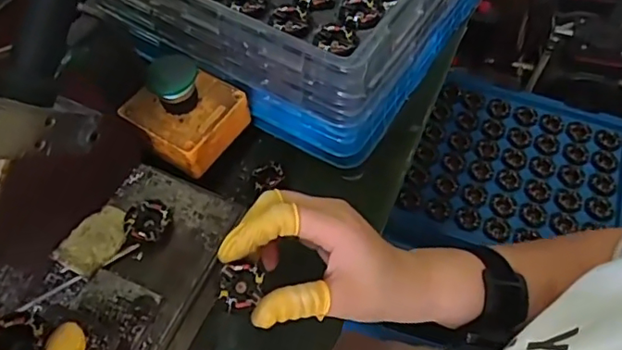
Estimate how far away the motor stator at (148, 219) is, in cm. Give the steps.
Endpoints: (124, 221), (173, 221)
Actual span ≈ 3.3 cm
Span in the image = 173 − 124 = 49 px
Focal length ≈ 550 px
Depth = focal length × actual span ÷ span in the image = 550 × 3.3 ÷ 49 = 37.0 cm
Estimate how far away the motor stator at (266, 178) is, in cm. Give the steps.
Endpoints: (251, 181), (284, 171)
Actual span ≈ 2.8 cm
Span in the image = √((284 − 251)² + (181 − 171)²) = 34 px
Depth = focal length × actual span ÷ span in the image = 550 × 2.8 ÷ 34 = 45.3 cm
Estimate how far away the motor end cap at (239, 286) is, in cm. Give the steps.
Endpoints: (242, 261), (242, 310)
Actual span ≈ 2.9 cm
Span in the image = 310 − 261 = 49 px
Depth = focal length × actual span ÷ span in the image = 550 × 2.9 ÷ 49 = 32.6 cm
